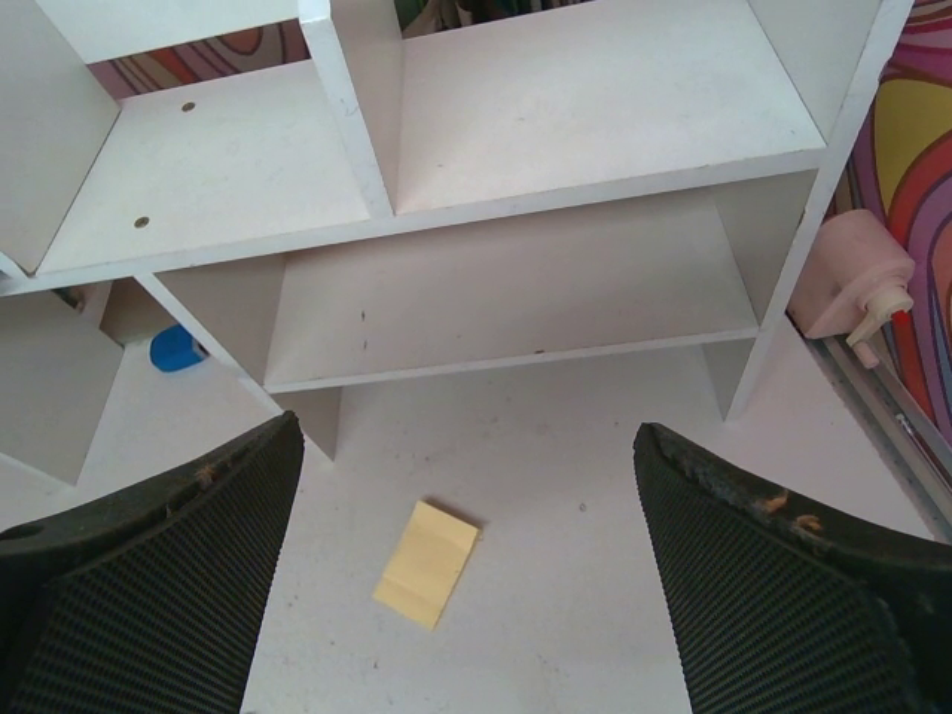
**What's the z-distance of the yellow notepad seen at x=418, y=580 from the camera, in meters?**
0.416 m.

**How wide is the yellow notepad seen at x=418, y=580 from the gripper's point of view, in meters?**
0.049 m.

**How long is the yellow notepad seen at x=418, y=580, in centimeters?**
7.4 cm.

